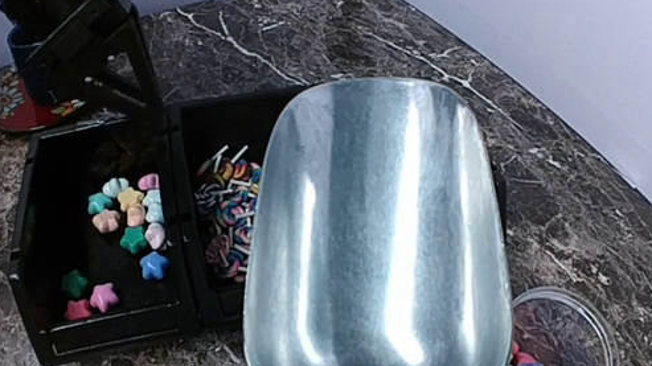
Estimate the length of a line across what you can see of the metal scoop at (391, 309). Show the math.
Physical size ≈ 5.8 cm
Edges: (245, 309), (509, 309)
Size in pixels = 509 - 245 = 264 px
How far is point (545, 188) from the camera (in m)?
0.470
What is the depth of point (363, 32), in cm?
59.9
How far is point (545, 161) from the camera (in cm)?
49.9
